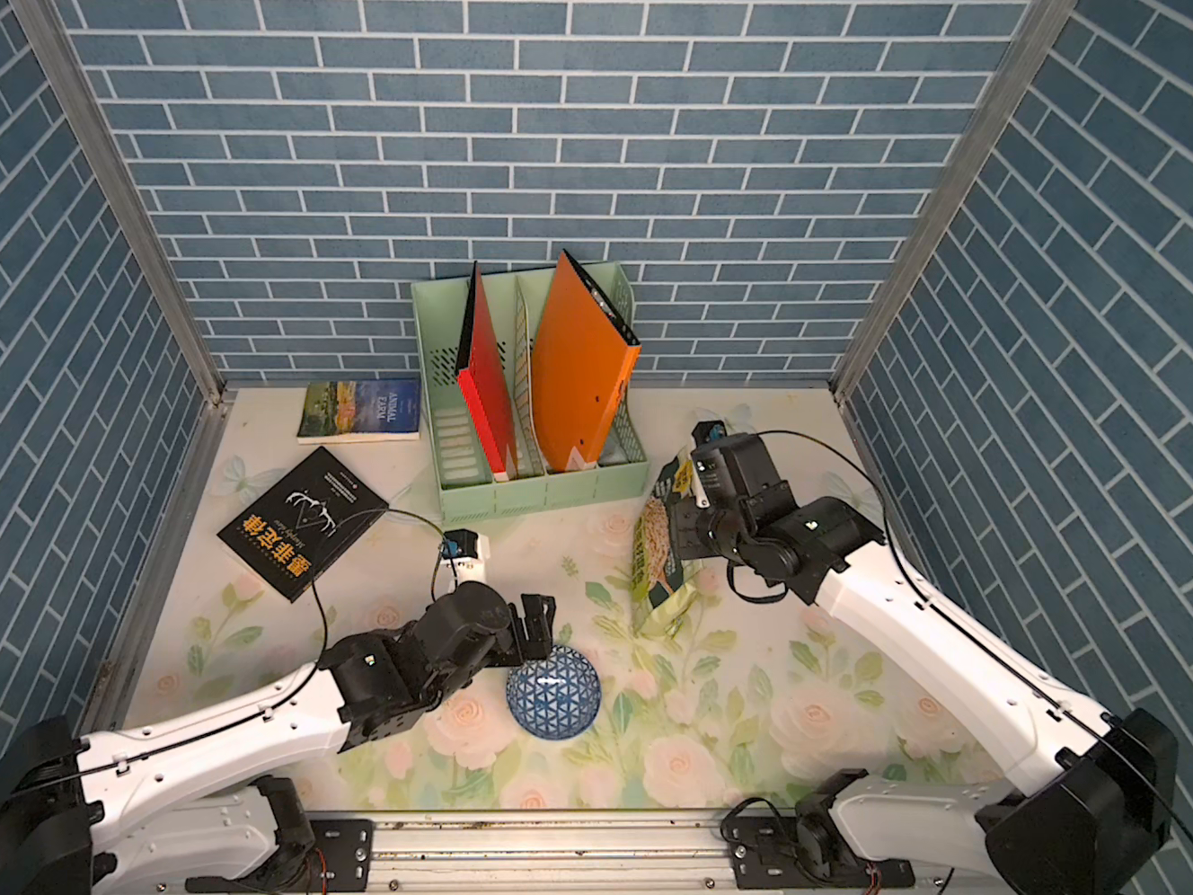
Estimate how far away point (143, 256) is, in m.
1.023
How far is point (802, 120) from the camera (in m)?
0.899
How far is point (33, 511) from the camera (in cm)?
79.3
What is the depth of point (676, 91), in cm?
86.4
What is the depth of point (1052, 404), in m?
0.804
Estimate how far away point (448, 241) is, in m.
1.035
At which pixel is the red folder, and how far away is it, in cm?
(482, 366), 113.5 cm
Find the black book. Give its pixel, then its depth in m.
(308, 518), 1.008 m
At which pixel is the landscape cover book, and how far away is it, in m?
(333, 411), 1.178 m
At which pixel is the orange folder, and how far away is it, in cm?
(583, 357), 91.7 cm
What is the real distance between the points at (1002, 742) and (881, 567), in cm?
13.3
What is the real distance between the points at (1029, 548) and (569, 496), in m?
0.597
